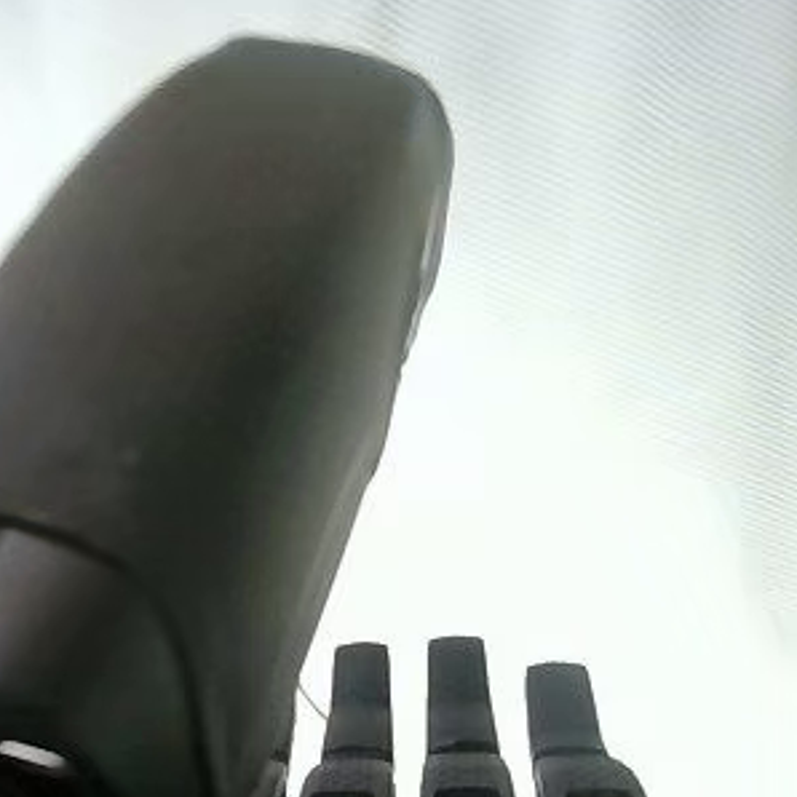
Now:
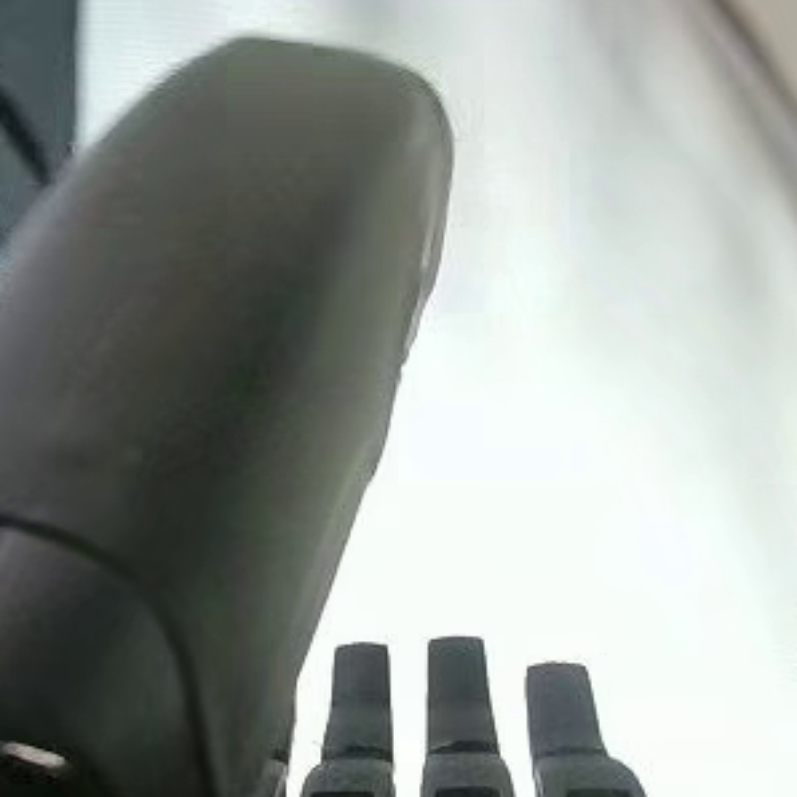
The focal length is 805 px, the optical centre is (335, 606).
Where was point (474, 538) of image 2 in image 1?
[444, 383]
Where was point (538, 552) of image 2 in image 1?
[518, 409]
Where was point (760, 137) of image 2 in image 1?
out of view
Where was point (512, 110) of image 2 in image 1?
out of view
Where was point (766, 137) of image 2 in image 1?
out of view
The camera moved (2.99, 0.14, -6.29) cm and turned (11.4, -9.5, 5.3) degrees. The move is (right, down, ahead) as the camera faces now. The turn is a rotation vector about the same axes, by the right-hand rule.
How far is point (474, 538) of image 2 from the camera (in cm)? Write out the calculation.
In image 1: (444, 383)
Lens distortion: small
Corrected for the turn = (444, 383) rotated by (-11.4, 9.5, -5.3) degrees = (564, 529)
Parallax in x = 564 - 474 = 90 px
Pixels from centre = 564 - 335 = 229 px
Depth = (focal length · move right - pixels from centre · move ahead) / parallax = (805 · 2.99 - 229 · (-6.29)) / 90 = (2406.95 - (-1440.41)) / 90 = 3847.36 / 90 = 42.7 cm
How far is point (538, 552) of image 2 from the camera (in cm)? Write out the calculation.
In image 1: (518, 409)
Lens distortion: small
Corrected for the turn = (518, 409) rotated by (-11.4, 9.5, -5.3) degrees = (645, 545)
Parallax in x = 645 - 538 = 107 px
Pixels from centre = 645 - 335 = 310 px
Depth = (focal length · move right - pixels from centre · move ahead) / parallax = (805 · 2.99 - 310 · (-6.29)) / 107 = (2406.95 - (-1949.9)) / 107 = 4356.85 / 107 = 40.7 cm
